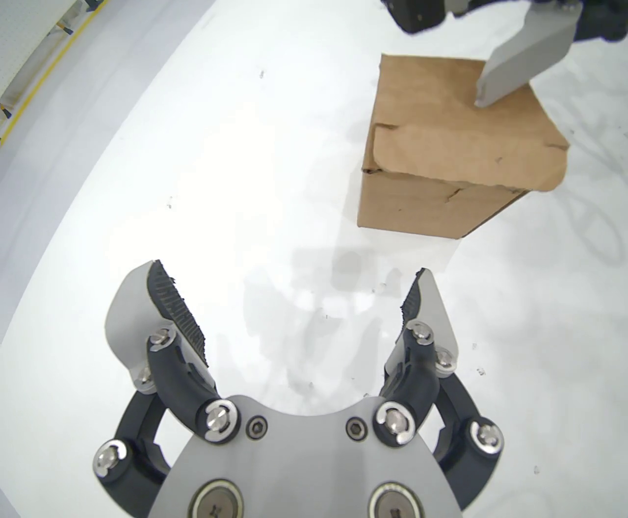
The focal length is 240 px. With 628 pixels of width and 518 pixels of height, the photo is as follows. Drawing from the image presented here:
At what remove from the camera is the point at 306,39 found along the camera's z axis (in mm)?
254

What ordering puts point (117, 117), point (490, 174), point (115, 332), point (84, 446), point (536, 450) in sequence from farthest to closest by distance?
1. point (117, 117)
2. point (84, 446)
3. point (536, 450)
4. point (490, 174)
5. point (115, 332)

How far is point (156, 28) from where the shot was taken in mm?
1374

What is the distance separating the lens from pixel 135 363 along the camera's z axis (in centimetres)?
7.3

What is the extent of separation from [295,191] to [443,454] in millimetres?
201

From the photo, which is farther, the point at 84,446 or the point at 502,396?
the point at 84,446

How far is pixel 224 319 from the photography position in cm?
20.1

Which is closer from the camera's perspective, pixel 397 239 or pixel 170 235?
pixel 397 239

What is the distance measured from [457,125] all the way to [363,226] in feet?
0.314

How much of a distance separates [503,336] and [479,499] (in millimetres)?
114

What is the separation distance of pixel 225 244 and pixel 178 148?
13.1 cm

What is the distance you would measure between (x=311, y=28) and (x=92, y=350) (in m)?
0.419

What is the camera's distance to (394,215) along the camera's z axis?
163 mm

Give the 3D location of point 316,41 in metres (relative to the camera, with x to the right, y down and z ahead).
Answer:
(0.013, -0.250, 0.251)

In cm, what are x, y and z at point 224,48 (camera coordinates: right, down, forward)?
(-9.9, -26.6, 27.4)

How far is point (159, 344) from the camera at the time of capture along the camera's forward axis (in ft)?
0.236

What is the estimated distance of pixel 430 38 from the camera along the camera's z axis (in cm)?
22.7

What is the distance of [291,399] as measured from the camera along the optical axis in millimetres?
179

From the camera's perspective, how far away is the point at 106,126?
4.120 ft

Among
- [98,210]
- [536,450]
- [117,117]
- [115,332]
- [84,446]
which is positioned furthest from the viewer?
[117,117]

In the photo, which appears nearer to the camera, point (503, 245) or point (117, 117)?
point (503, 245)

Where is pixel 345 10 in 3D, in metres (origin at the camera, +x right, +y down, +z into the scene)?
(0.047, -0.297, 0.255)

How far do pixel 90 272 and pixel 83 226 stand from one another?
0.058 m
